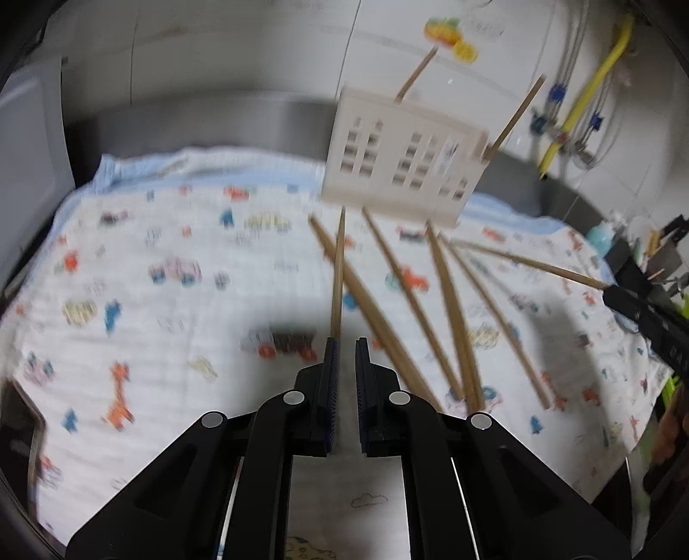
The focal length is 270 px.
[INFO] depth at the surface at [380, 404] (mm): 77
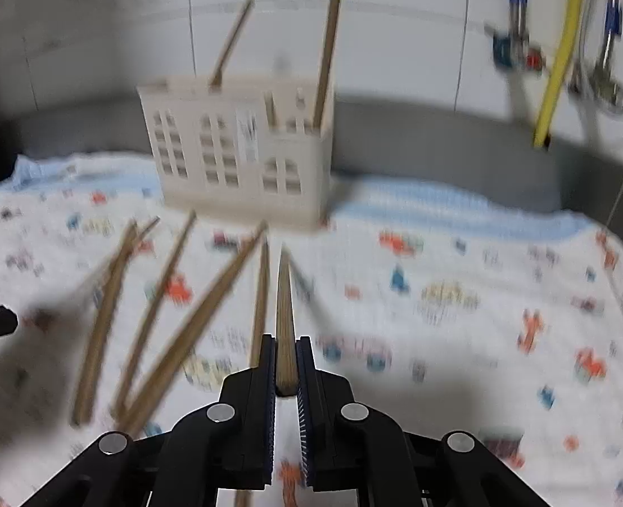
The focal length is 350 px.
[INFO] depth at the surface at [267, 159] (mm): 304
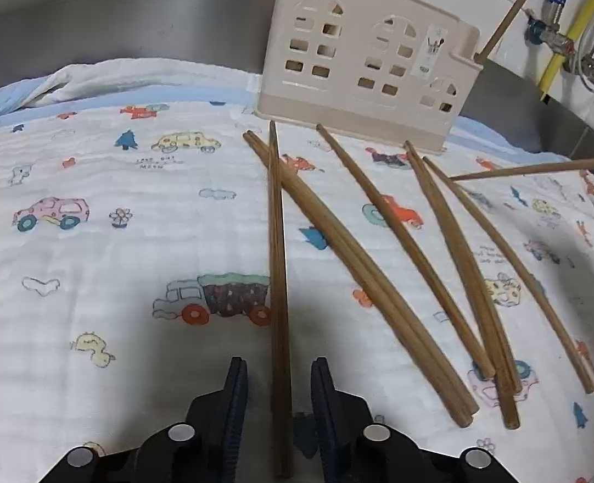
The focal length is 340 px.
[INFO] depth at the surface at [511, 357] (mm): 152
